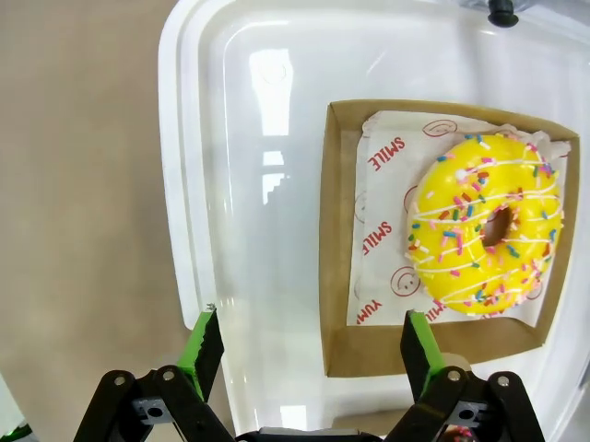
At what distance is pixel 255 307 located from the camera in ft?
0.587

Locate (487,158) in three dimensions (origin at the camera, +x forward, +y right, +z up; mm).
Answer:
(131, 86, 32)

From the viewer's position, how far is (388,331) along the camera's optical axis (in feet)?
0.595

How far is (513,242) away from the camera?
0.145 metres

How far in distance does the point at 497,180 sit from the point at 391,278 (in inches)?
3.05

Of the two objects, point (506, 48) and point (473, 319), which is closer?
point (506, 48)

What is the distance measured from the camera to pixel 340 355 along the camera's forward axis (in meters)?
0.165

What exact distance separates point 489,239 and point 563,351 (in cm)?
15.5

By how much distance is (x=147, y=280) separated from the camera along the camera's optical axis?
7.25 inches

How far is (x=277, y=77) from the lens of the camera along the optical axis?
0.149 meters

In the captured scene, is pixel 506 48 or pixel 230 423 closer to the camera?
pixel 506 48

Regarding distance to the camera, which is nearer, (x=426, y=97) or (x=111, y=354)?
(x=426, y=97)

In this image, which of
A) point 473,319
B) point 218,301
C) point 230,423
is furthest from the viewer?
point 230,423

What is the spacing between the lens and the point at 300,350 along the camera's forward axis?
187 millimetres

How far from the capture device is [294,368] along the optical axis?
0.190 meters

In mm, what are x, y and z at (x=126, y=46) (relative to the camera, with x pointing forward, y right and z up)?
(152, -95, 103)

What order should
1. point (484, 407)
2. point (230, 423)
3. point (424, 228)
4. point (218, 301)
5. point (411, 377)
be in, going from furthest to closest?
point (230, 423) > point (218, 301) > point (424, 228) > point (411, 377) > point (484, 407)

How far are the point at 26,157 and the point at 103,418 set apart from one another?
18.2cm

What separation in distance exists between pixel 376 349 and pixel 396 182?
8.9 cm

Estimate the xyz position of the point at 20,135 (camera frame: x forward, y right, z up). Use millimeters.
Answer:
(162, -183, 62)

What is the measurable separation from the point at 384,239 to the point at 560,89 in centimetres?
15.2

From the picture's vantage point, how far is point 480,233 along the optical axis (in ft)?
0.456

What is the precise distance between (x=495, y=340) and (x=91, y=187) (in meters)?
0.257
